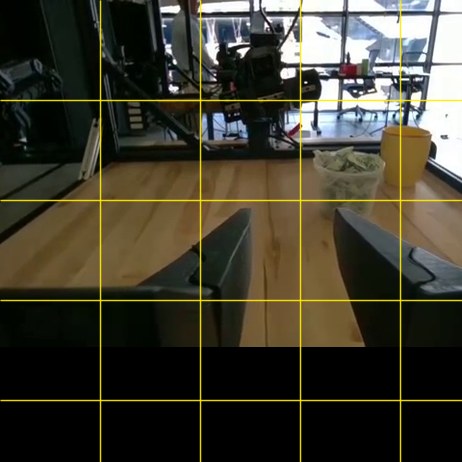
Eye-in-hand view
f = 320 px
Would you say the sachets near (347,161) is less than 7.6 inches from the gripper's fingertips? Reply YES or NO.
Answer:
NO
